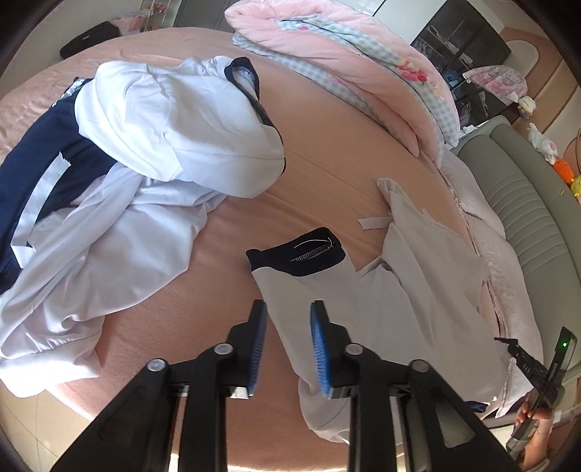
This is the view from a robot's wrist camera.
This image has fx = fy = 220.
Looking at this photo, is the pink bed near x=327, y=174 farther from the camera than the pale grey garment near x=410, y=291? Yes.
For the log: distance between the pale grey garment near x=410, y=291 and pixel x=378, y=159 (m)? Approximately 0.365 meters.
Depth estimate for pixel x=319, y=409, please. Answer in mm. Approximately 126 millimeters.
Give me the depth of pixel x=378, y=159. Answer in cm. Approximately 45.4 centimeters.
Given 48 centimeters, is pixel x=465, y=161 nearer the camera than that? No.
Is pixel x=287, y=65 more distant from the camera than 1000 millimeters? No.
